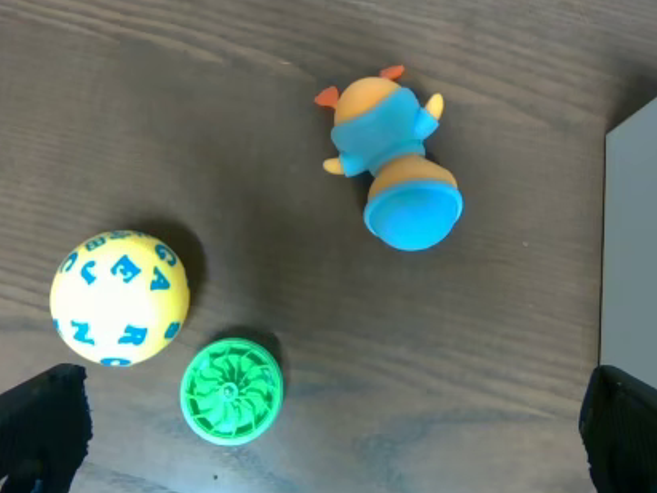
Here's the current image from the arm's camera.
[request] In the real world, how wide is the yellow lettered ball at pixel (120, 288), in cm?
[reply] The true width of the yellow lettered ball at pixel (120, 288) is 6.3 centimetres.
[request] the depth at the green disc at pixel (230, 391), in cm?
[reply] The green disc at pixel (230, 391) has a depth from the camera of 25.9 centimetres.
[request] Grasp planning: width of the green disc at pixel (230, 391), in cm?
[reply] The span of the green disc at pixel (230, 391) from edge to edge is 5.0 centimetres.
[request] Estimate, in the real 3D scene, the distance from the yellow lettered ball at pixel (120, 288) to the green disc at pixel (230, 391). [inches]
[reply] Between the yellow lettered ball at pixel (120, 288) and the green disc at pixel (230, 391), the distance is 3.0 inches.
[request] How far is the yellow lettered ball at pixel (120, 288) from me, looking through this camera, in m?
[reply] The camera is separated from the yellow lettered ball at pixel (120, 288) by 0.235 metres.
